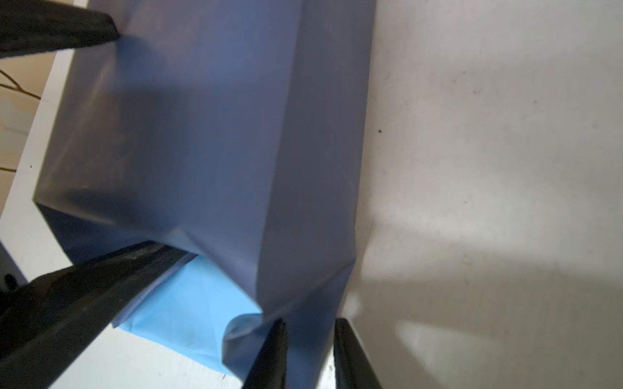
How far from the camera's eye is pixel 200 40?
73 mm

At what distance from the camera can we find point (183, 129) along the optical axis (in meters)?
0.07

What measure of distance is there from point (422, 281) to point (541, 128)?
67 millimetres

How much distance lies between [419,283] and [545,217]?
0.154 feet

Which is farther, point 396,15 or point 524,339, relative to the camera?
point 396,15

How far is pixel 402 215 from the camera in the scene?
0.340ft

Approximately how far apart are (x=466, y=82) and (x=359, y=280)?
0.09 metres

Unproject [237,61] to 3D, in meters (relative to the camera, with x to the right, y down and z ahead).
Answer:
(-0.020, -0.034, 0.065)

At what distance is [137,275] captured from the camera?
106mm

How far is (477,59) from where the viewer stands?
0.329ft

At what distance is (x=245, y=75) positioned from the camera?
64 mm

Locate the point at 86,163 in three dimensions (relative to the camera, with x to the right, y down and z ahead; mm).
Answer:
(-89, -11, 94)

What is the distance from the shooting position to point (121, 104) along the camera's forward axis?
89mm

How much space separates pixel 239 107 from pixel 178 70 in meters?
0.03

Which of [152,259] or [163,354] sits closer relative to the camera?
[152,259]

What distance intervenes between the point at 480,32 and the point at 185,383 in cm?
22.8

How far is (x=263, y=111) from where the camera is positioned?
0.201 ft

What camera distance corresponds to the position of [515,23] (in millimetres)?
96

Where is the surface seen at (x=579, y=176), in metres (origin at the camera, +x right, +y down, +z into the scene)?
(0.088, -0.005, 0.080)

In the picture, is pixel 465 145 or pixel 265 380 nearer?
pixel 265 380

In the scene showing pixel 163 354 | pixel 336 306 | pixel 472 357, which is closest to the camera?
pixel 472 357

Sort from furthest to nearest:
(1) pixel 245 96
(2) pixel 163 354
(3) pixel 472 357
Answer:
(2) pixel 163 354, (3) pixel 472 357, (1) pixel 245 96

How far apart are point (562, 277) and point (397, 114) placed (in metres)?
0.08
